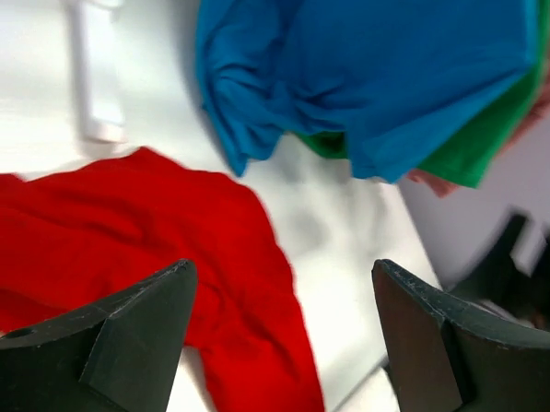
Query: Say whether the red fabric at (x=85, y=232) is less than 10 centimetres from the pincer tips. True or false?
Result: false
